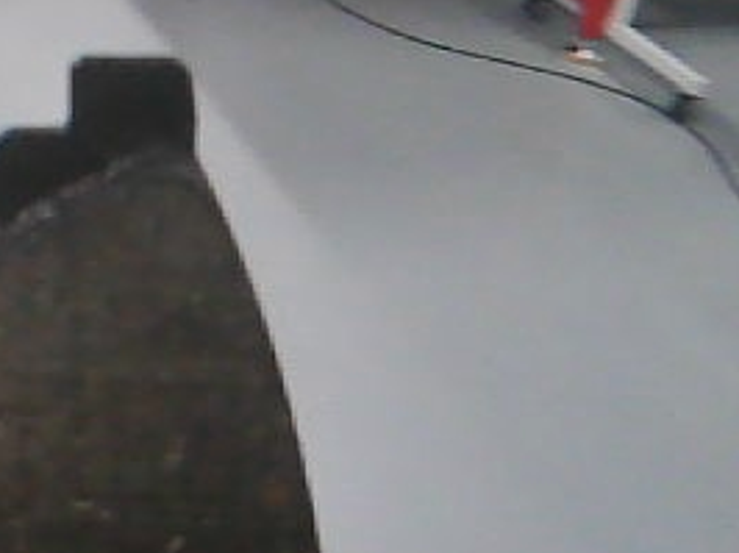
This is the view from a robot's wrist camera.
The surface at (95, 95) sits 13.1 centimeters from the camera.
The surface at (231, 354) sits 12.3 centimeters from the camera.
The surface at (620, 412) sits 195.3 centimeters from the camera.
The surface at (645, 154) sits 270.3 centimeters from the camera.
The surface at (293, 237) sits 219.9 centimeters from the camera.
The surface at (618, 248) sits 236.7 centimeters from the camera.
